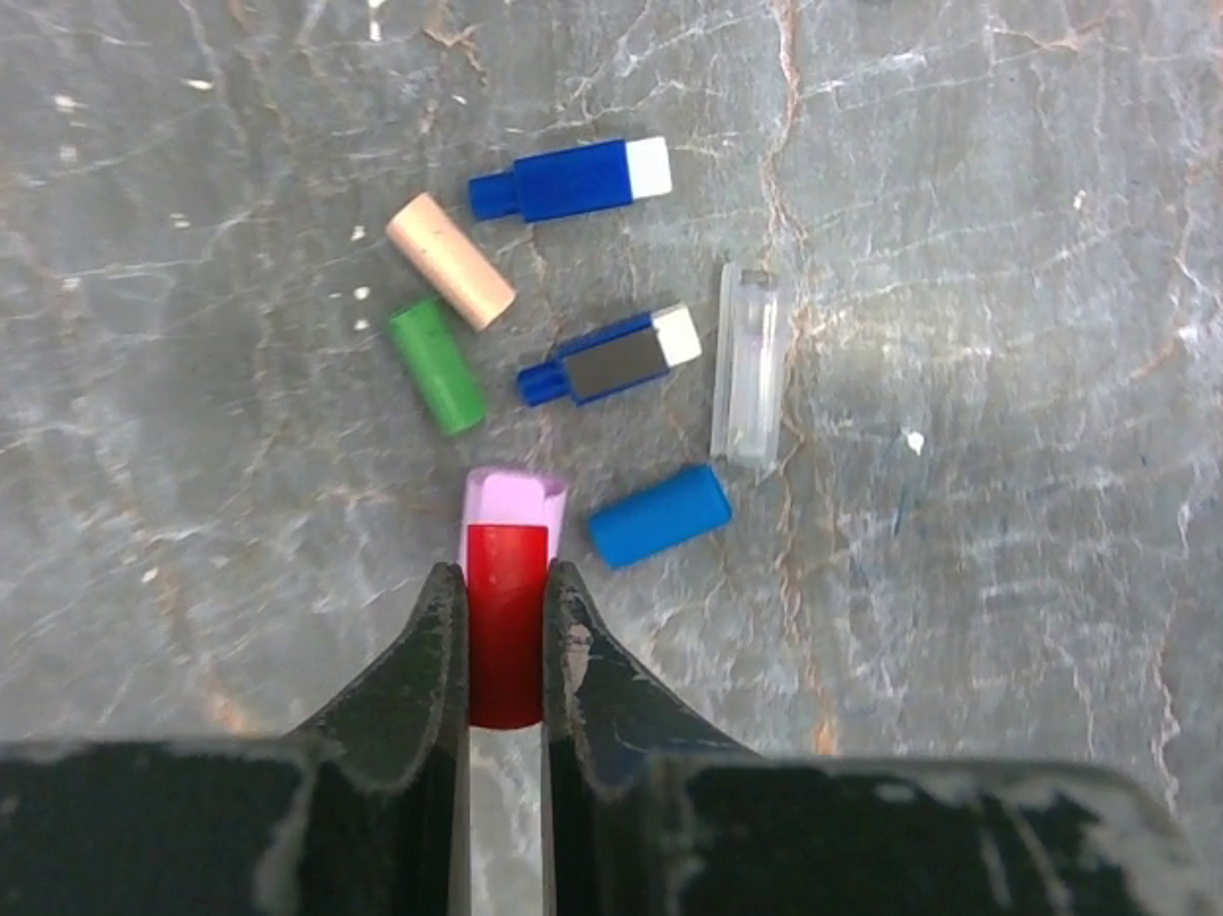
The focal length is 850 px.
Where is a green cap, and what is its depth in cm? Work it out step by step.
Position in the image: (419, 329)
Endpoints: (409, 307), (469, 427)
Apparent size = sqrt((469 - 409)**2 + (427 - 307)**2) = 134 px
Real size ~ 3.0 cm
Depth = focal length * real size / apparent size = 850 * 3.0 / 134 = 19.0 cm
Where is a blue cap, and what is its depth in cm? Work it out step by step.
Position in the image: (679, 510)
Endpoints: (596, 546), (721, 489)
Apparent size = sqrt((721 - 596)**2 + (546 - 489)**2) = 137 px
Real size ~ 3.2 cm
Depth = focal length * real size / apparent size = 850 * 3.2 / 137 = 19.9 cm
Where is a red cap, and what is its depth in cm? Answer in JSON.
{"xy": [506, 574], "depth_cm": 12.9}
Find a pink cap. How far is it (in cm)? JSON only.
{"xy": [512, 496], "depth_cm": 19.2}
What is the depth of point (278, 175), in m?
0.189
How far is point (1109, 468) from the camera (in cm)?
19.2
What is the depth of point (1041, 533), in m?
0.200
